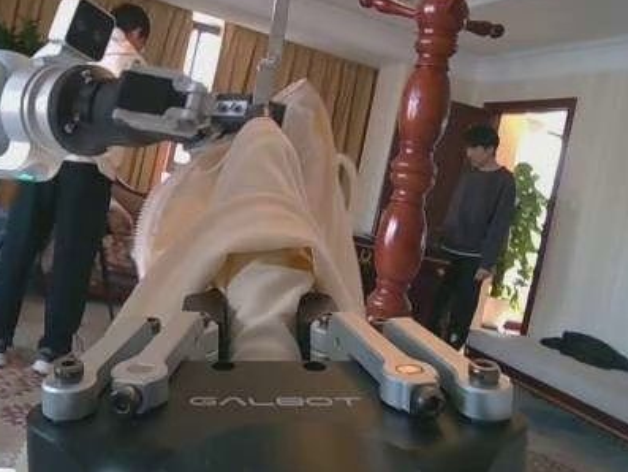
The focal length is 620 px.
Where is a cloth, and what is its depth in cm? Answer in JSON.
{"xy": [478, 216], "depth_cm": 364.7}
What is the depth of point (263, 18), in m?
4.909
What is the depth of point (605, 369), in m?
3.487
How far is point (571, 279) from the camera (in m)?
4.203
